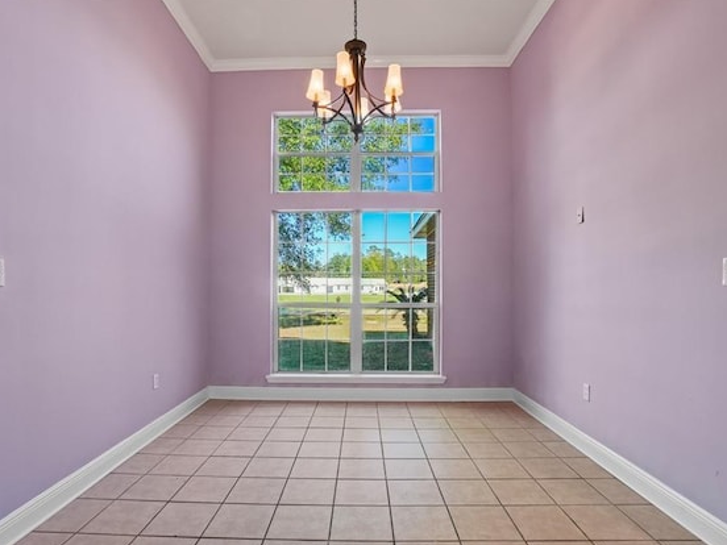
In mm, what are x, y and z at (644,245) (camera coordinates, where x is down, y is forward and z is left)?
(-141, 2262, -1465)

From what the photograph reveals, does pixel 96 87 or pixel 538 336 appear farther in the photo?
pixel 538 336

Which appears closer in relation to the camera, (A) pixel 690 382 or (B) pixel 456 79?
(A) pixel 690 382

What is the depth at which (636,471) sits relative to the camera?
2.31m

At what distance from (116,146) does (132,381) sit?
1.48 meters

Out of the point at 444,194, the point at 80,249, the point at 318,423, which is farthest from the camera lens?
the point at 444,194

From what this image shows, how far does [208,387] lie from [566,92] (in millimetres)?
3897

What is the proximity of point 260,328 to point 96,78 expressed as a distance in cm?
242

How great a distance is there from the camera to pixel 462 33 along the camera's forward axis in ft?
12.2

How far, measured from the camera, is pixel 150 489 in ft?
7.47

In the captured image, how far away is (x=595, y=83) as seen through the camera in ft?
8.86

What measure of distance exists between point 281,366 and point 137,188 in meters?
2.14

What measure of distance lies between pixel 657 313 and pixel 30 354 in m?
2.99

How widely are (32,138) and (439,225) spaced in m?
3.19

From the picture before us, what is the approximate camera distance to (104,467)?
2.42 m

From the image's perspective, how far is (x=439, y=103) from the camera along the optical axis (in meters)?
4.14

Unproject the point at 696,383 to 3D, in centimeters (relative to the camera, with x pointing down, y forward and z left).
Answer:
(49, 193, -147)

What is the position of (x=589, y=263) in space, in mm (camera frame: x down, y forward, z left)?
(-55, 2787, -1454)

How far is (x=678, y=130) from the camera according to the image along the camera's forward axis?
2023 mm

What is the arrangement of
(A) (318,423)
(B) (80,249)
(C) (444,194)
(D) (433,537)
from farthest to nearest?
(C) (444,194) → (A) (318,423) → (B) (80,249) → (D) (433,537)

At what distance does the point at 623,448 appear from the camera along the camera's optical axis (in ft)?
7.99

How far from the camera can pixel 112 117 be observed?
255cm

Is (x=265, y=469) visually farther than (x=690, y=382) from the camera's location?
Yes
